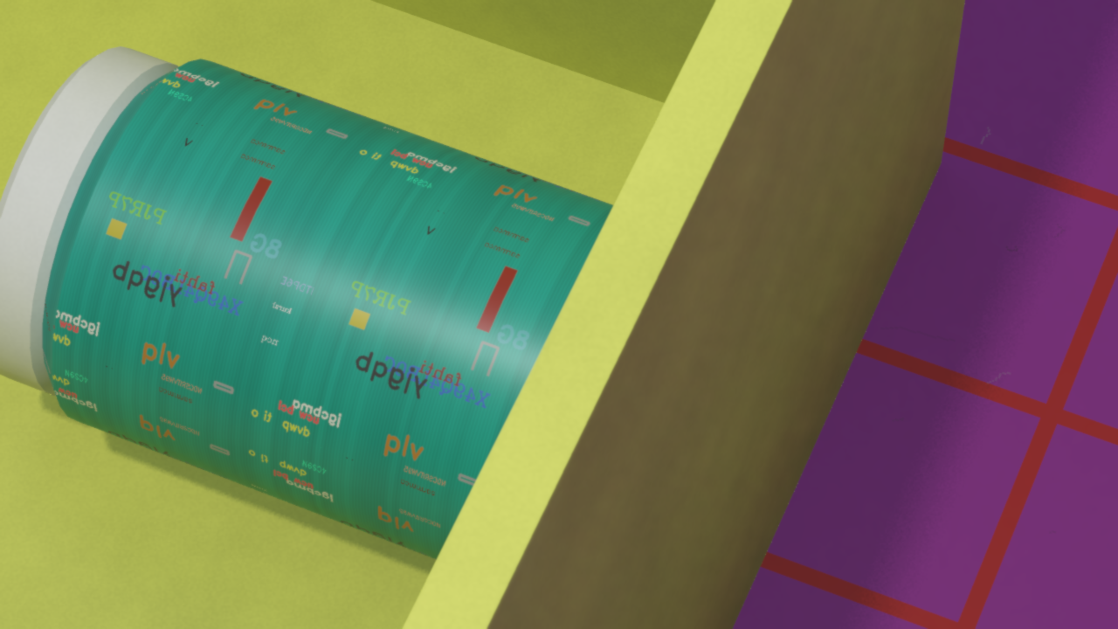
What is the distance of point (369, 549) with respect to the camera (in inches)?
30.25

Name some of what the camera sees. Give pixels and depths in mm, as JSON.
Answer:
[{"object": "jar", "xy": [280, 287], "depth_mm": 711}]

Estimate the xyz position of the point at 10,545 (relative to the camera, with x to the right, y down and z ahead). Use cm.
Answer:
(-11.9, 5.0, 77.0)

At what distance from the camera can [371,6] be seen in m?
0.841

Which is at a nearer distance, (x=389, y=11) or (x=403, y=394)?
(x=403, y=394)

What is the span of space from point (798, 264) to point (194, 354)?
128 millimetres

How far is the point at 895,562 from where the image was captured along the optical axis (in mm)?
768

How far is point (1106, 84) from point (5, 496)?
0.892ft

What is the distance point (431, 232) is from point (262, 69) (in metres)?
0.134

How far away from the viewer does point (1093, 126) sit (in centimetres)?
82.5

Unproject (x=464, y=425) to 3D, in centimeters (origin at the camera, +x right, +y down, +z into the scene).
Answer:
(-1.9, 2.2, 70.3)

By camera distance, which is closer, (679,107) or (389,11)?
(679,107)

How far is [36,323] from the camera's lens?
73.4 cm

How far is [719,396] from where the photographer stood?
641 millimetres

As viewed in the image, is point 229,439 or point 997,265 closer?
point 229,439

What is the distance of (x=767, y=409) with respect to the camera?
701mm

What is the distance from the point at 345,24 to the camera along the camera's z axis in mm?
839

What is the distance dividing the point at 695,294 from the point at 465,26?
26.2 cm
